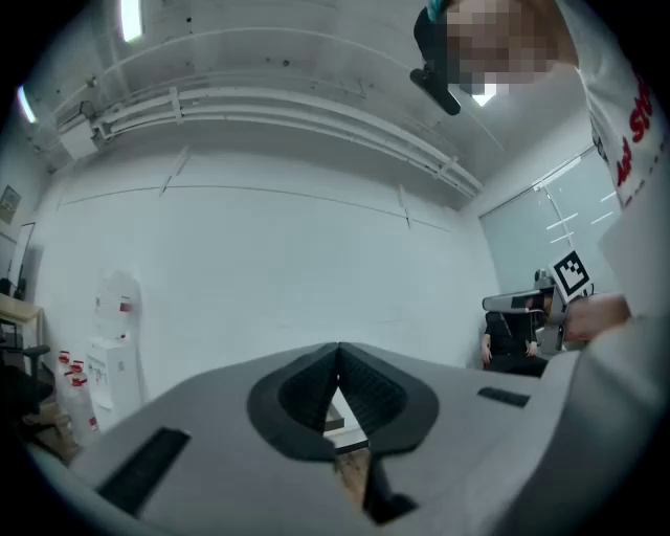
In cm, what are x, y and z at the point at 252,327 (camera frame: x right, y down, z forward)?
(-49.5, 36.5, 85.3)

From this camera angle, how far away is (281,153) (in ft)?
4.23

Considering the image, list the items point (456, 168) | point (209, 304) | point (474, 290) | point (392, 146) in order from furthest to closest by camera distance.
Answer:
point (474, 290) → point (456, 168) → point (392, 146) → point (209, 304)

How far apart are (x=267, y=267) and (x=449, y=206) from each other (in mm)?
2562

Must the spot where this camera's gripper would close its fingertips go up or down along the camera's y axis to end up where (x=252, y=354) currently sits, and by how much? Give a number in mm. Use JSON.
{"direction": "down", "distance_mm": 469}

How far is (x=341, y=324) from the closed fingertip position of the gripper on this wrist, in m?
0.98

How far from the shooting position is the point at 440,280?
146.6cm

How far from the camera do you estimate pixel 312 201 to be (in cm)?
122.6

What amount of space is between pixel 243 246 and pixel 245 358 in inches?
27.81

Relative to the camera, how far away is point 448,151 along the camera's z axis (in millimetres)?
1612

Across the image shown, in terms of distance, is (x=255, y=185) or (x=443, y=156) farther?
(x=443, y=156)

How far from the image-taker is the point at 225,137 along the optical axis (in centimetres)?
114.6

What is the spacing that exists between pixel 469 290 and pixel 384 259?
136.0cm

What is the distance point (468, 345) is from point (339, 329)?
1624 mm

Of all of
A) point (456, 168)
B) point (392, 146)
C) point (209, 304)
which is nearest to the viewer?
point (209, 304)

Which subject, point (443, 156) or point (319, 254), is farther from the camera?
point (443, 156)

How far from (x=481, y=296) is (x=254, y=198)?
2.85 metres

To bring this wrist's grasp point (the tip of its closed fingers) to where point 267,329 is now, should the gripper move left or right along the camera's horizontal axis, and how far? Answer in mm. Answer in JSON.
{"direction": "left", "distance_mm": 419}

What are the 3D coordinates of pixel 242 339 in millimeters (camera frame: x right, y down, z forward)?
(-552, 436, 811)

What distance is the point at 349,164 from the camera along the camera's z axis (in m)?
1.53

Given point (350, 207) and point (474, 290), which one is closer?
point (350, 207)

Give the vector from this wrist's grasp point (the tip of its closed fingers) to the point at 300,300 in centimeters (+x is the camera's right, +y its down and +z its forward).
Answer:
(-22.9, 16.9, 88.3)

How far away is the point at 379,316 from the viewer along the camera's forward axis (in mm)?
1135

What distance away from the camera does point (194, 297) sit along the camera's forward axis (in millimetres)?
772

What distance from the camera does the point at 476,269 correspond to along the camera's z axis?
1.81 metres

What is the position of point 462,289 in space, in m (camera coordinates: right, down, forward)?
(1.503, 0.272, 1.568)

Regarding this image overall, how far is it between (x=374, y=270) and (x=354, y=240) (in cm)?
29.0
